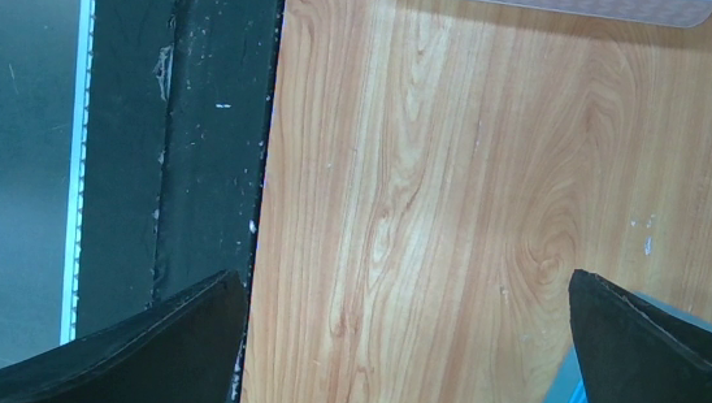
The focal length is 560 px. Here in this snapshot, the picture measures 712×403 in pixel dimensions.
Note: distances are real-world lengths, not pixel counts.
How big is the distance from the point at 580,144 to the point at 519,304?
89 mm

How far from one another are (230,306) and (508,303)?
0.190 metres

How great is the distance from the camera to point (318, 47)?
313mm

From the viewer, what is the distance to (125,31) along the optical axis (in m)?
0.344

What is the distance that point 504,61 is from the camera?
282mm

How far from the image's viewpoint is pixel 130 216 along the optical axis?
35.5 cm

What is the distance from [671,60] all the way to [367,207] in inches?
6.73

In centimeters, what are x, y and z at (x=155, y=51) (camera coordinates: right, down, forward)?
(-11.6, -8.8, 34.0)

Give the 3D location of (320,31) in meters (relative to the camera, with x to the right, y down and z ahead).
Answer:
(-0.019, -0.093, 0.311)

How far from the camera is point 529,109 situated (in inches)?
11.02

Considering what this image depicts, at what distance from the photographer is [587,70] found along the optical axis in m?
0.269

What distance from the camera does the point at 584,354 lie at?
5.14 inches

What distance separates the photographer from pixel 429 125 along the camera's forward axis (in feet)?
0.974

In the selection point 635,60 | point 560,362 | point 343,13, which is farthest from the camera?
point 343,13

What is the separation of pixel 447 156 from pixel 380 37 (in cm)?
7.4

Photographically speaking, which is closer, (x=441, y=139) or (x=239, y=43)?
(x=441, y=139)

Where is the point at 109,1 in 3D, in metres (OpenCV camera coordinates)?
(-0.144, -0.118, 0.346)

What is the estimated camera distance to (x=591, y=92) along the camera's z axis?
27.0 cm

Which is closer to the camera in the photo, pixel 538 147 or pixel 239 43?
pixel 538 147

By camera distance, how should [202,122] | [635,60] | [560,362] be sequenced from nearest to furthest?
[635,60] < [560,362] < [202,122]

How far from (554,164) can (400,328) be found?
123mm

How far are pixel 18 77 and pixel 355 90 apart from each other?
0.222 metres

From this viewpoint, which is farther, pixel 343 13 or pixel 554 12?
pixel 343 13
